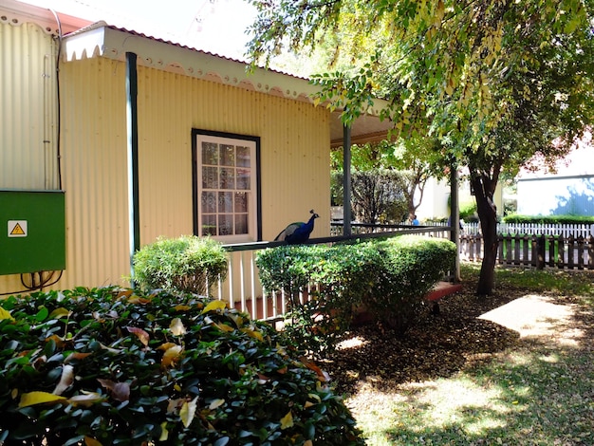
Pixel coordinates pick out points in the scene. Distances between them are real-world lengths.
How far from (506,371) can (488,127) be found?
2985 millimetres

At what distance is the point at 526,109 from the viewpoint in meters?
7.73

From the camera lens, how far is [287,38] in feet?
18.9

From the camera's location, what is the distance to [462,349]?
6.02 metres

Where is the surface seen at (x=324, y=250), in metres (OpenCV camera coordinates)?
(0.32, 0.32, 5.19)

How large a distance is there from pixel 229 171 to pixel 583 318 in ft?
20.6

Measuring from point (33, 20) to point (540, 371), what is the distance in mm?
6845

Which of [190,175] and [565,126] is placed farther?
[565,126]

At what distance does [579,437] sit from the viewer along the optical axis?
3576 millimetres

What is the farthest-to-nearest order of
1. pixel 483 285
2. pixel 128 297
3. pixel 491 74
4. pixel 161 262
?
pixel 483 285
pixel 491 74
pixel 161 262
pixel 128 297

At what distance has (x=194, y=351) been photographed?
4.94ft

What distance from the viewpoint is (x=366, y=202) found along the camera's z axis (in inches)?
760

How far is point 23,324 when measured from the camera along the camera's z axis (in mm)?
1563

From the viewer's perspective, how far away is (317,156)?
8.35 m

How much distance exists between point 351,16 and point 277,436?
25.6 feet

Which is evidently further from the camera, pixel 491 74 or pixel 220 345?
pixel 491 74

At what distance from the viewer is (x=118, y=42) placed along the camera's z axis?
4250mm

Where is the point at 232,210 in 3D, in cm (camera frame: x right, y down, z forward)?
(-102, -20, 710)

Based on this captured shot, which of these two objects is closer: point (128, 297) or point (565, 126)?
point (128, 297)

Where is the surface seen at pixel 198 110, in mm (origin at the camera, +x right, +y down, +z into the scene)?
(-1437, -1646, 6590)

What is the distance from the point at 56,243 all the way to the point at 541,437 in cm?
505

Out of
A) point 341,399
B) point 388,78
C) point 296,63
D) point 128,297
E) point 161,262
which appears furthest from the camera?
point 296,63

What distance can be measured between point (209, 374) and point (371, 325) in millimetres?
5643
